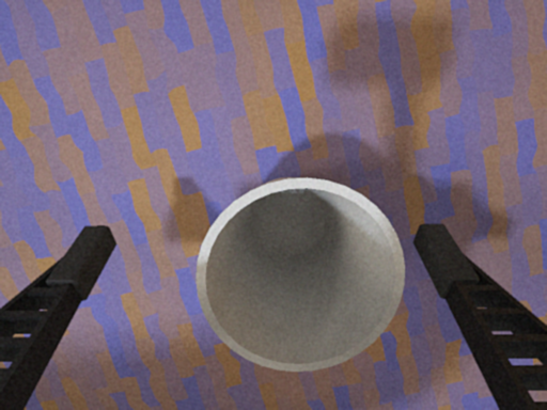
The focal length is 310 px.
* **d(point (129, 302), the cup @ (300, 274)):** 103 millimeters
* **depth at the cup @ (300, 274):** 155 millimeters
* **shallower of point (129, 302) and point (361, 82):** point (361, 82)
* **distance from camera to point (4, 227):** 171 millimeters
